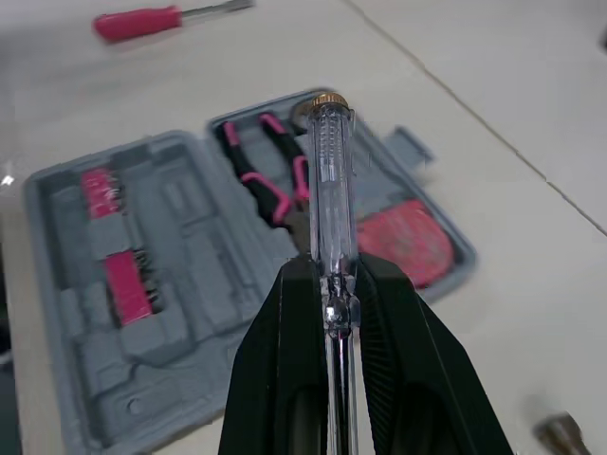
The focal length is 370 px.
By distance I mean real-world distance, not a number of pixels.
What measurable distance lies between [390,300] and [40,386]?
0.726 ft

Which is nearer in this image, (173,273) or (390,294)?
(390,294)

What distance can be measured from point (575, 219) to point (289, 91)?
252mm

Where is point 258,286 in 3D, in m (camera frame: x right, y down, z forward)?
(-0.027, 0.033, 0.218)

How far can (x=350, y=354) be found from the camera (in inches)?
3.55

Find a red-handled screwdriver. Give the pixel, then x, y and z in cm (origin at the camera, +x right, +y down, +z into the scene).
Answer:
[143, 22], at (-16.8, -21.6, 38.3)

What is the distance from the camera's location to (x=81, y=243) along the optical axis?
0.814ft

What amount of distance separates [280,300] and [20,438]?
0.195 meters

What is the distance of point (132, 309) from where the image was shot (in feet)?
0.686

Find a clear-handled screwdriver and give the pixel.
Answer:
(332, 189)

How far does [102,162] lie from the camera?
0.266m

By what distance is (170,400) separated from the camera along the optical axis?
0.192 meters

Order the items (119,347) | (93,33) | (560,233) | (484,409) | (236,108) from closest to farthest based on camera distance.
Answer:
(484,409)
(119,347)
(560,233)
(236,108)
(93,33)

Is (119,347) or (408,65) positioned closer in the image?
(119,347)

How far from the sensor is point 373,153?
27.8 centimetres

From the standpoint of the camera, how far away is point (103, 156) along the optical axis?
26.7 cm

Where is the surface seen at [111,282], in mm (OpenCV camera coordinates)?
(-115, 31, 220)

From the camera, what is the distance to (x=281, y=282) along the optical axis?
0.083 m

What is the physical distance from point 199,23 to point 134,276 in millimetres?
323
